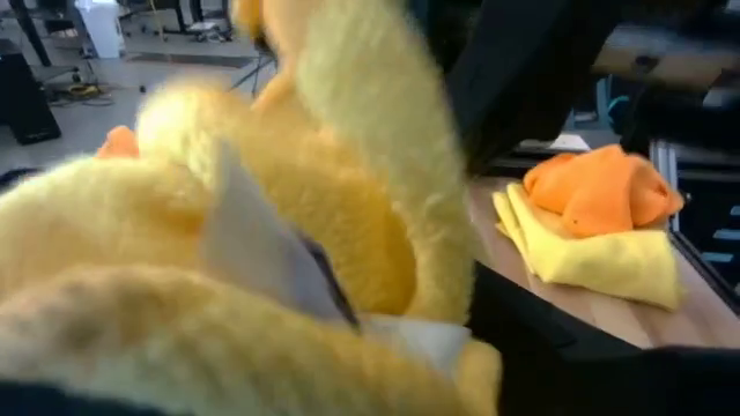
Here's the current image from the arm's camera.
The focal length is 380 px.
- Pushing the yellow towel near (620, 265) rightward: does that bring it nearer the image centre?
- no
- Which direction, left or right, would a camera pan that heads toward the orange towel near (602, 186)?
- right
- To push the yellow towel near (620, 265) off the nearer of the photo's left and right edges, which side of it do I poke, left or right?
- left
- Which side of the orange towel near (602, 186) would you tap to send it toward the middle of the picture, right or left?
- right
